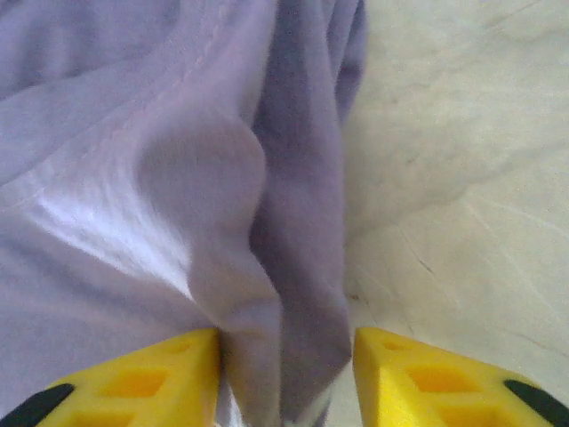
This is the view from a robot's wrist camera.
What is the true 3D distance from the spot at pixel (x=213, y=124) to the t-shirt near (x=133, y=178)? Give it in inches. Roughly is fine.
1 in
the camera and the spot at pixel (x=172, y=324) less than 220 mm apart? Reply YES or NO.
YES
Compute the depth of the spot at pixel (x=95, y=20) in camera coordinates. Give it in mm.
114 mm
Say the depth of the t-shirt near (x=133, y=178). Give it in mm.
88 mm
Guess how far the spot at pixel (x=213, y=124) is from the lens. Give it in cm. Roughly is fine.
9 cm
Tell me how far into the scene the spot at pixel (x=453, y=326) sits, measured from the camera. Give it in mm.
102 mm
